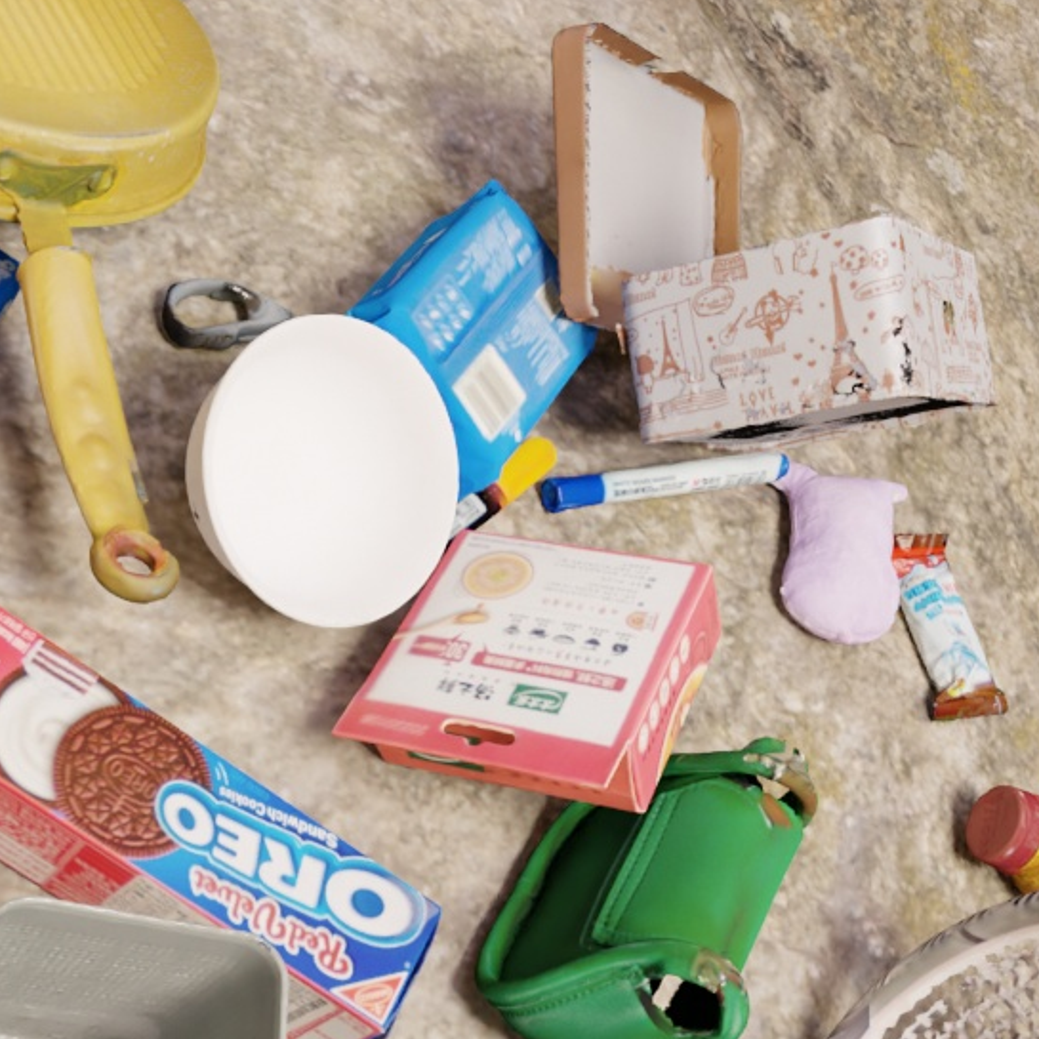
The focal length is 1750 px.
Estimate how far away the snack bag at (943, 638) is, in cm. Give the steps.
Edge pixels: (918, 533), (971, 717)
Actual size ≈ 10.0 cm
Size in the image = √((971 - 918)² + (717 - 533)²) = 191 px
Distance from the camera = focal length · actual size / size in the image = 1750 · 10.0 / 191 = 91.6 cm
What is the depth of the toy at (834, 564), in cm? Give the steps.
Edge pixels: (844, 476), (844, 644)
Actual size ≈ 8.4 cm
Size in the image = 644 - 476 = 168 px
Distance from the camera = focal length · actual size / size in the image = 1750 · 8.4 / 168 = 87.5 cm
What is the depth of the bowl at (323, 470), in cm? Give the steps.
Edge pixels: (323, 314), (323, 628)
Actual size ≈ 12.3 cm
Size in the image = 628 - 314 = 314 px
Distance from the camera = focal length · actual size / size in the image = 1750 · 12.3 / 314 = 68.6 cm
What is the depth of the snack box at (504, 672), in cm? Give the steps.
Edge pixels: (335, 733), (711, 572)
Actual size ≈ 16.2 cm
Size in the image = √((711 - 335)² + (733 - 572)²) = 409 px
Distance from the camera = focal length · actual size / size in the image = 1750 · 16.2 / 409 = 69.3 cm
